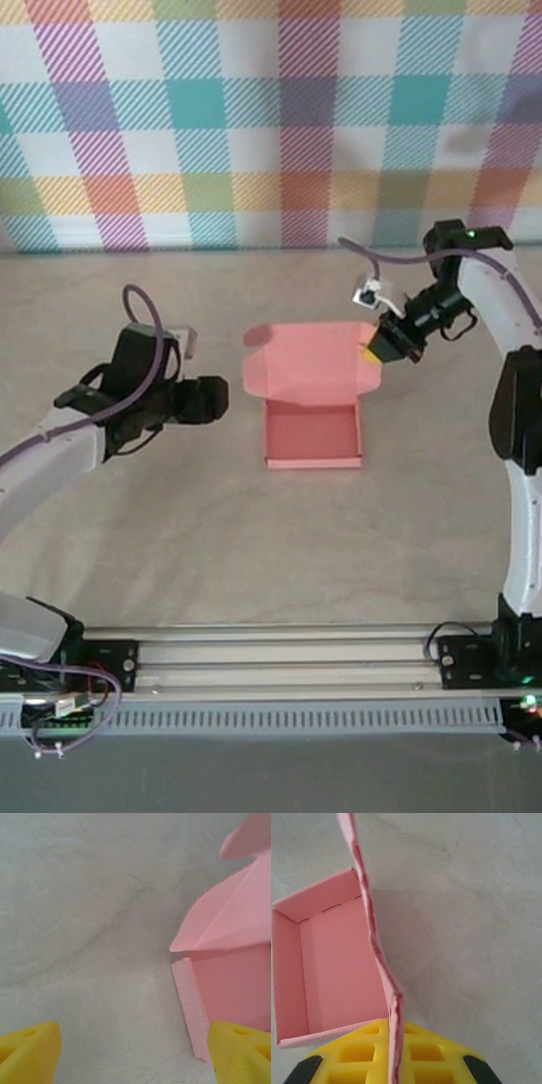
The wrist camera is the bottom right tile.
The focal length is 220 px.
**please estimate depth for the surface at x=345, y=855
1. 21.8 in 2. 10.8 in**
2.

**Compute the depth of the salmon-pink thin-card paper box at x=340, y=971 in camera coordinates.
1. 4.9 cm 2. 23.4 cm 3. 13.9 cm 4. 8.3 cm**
2.

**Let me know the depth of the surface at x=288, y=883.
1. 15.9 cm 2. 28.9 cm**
2.

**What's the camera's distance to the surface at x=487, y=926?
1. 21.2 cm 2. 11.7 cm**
1.

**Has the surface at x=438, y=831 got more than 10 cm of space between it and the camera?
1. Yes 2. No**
1.

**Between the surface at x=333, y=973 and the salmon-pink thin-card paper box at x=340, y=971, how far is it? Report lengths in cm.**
0.9 cm

